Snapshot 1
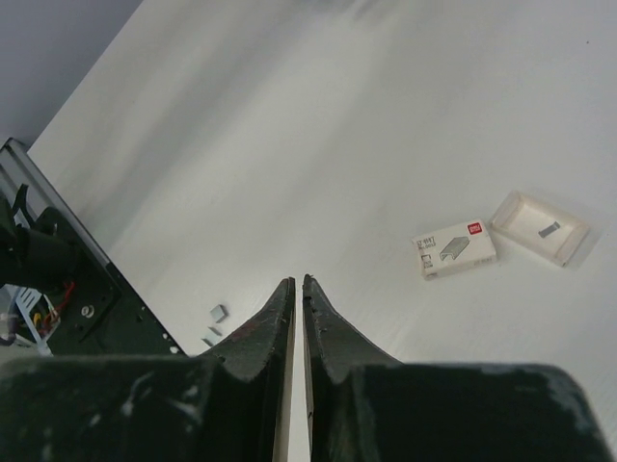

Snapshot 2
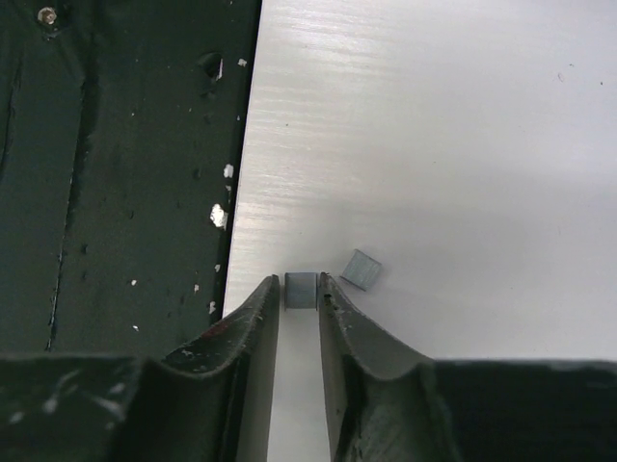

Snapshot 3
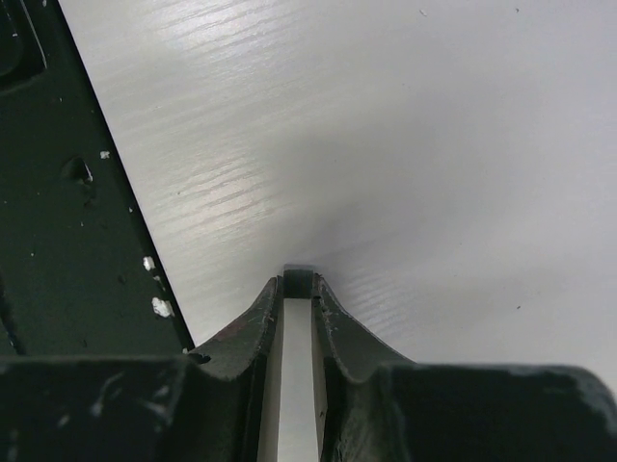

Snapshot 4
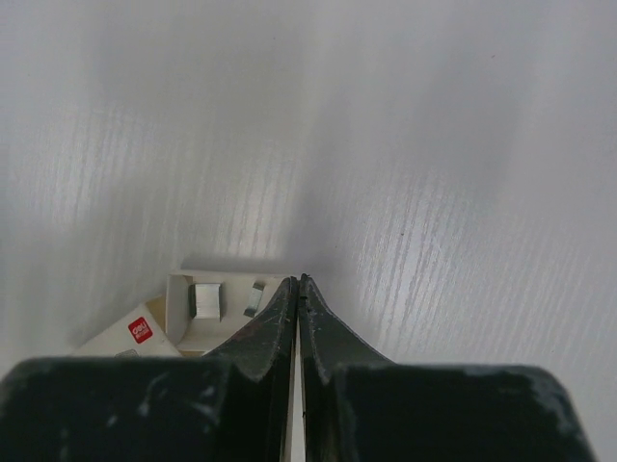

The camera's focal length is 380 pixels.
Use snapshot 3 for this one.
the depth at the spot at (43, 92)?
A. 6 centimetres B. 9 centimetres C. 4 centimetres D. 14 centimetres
D
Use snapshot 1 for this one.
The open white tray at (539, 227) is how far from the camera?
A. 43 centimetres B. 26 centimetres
B
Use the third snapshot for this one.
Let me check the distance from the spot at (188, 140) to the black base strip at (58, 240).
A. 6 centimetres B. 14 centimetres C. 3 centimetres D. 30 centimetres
A
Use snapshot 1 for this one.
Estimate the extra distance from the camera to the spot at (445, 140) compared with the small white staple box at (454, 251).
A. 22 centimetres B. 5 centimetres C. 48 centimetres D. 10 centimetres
B
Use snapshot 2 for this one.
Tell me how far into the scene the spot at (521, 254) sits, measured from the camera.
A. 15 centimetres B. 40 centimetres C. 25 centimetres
A
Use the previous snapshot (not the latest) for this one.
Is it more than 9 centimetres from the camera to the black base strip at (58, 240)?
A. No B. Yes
B
